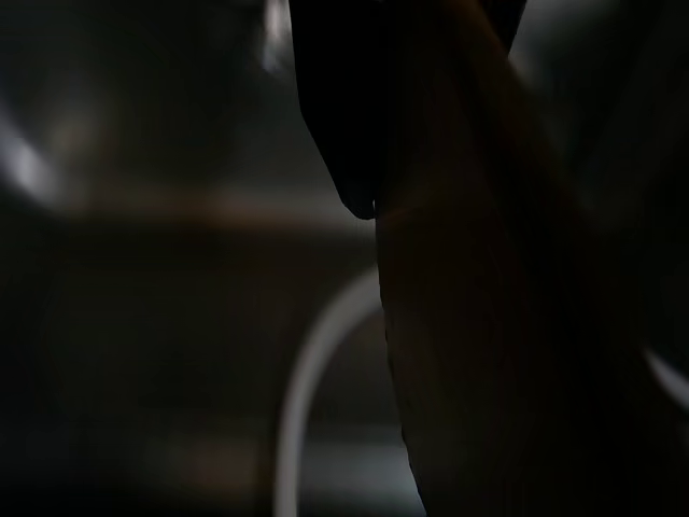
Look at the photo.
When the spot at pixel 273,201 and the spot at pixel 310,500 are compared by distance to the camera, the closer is the spot at pixel 310,500.
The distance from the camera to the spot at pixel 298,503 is 177mm.
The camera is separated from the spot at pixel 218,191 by 287mm.
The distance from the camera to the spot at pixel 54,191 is 275mm.
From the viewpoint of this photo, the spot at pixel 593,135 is 285mm away.
